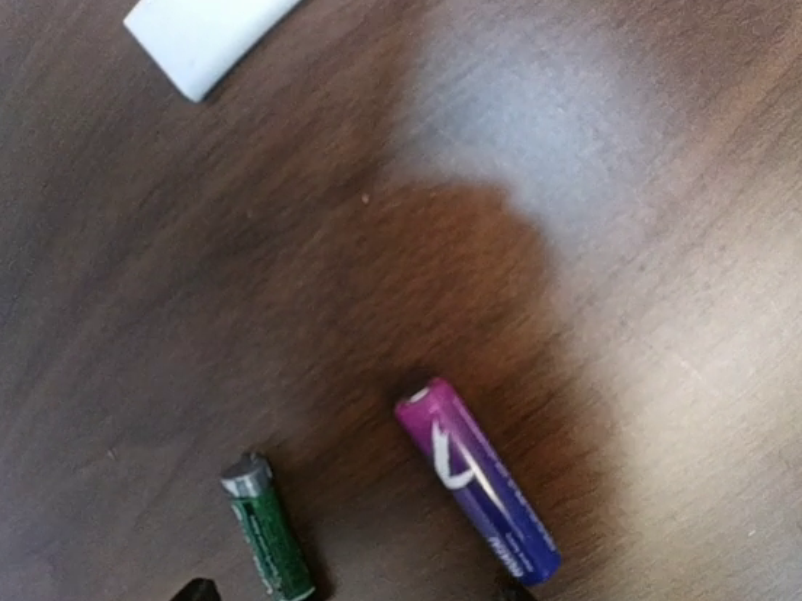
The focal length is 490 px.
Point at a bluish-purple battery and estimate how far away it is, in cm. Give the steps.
Location: (435, 415)
Edges: (457, 501), (505, 468)
Size in pixels = √((505 − 457)² + (501 − 468)²) = 58 px
Real size ≈ 1.0 cm
Distance = focal length × real size ÷ size in pixels = 490 × 1.0 ÷ 58 = 8.4 cm
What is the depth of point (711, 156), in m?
0.06
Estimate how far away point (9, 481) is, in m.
0.14
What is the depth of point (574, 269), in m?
0.07
